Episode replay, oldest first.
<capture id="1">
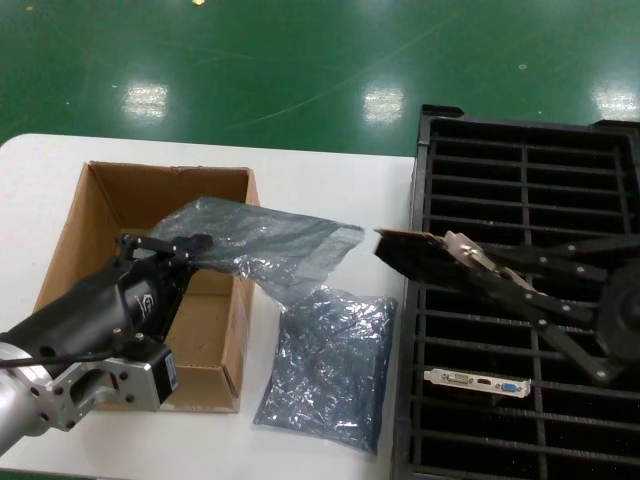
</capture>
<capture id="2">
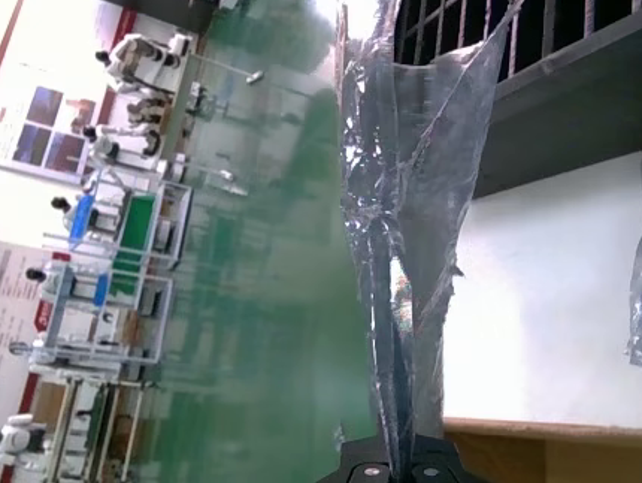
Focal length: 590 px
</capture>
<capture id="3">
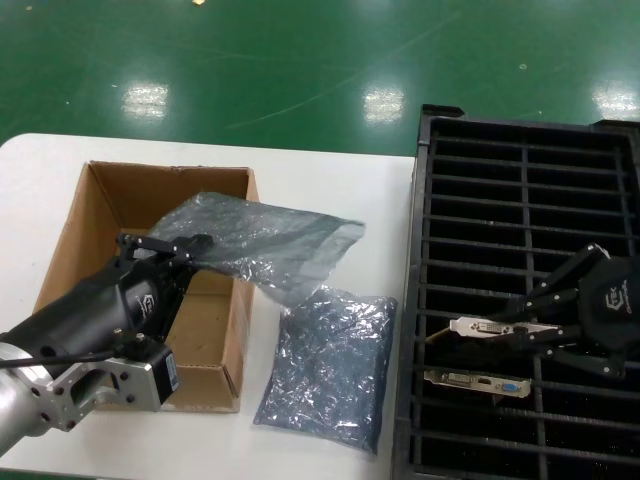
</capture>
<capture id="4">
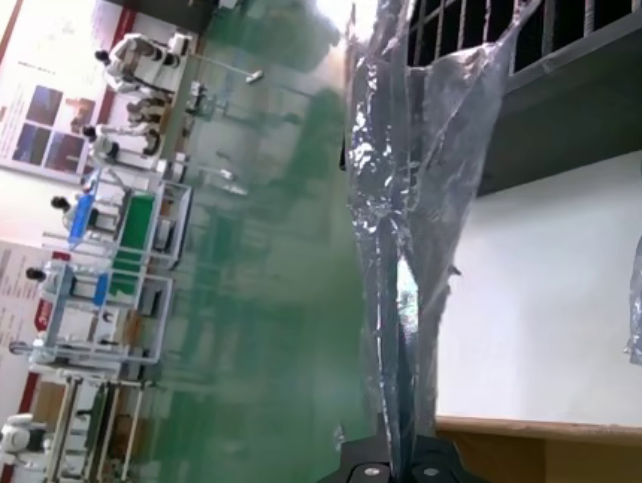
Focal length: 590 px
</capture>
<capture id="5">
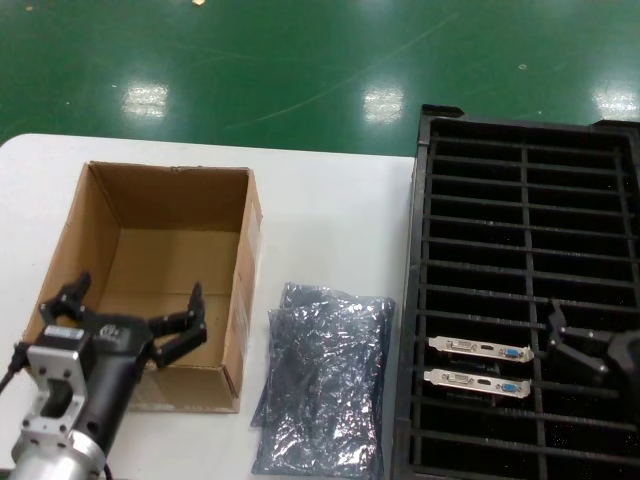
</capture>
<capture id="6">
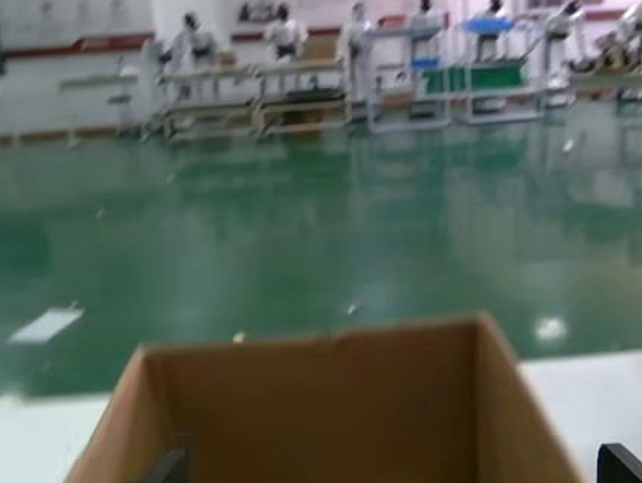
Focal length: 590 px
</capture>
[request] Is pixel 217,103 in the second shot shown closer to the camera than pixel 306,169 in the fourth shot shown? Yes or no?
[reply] No
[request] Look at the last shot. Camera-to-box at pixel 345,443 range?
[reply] 1.4 feet
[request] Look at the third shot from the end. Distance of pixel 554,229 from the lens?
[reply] 1.8 feet
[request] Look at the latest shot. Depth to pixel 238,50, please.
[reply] 22.0 feet
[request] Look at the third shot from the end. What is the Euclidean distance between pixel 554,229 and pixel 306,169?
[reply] 10.5 feet
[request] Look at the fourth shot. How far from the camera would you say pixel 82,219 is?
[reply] 20.2 feet
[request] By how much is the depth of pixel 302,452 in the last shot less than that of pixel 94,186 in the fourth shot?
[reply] 19.5 feet
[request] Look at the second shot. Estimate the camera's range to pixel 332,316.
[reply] 9.5 feet
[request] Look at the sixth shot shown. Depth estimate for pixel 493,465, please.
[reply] 1.3 feet
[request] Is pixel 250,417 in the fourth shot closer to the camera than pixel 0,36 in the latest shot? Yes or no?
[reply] Yes
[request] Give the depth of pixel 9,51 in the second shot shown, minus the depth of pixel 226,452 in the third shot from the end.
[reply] 9.6 feet
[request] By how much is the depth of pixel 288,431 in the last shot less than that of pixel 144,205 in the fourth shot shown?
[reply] 19.3 feet
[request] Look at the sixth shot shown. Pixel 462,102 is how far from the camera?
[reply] 20.8 feet
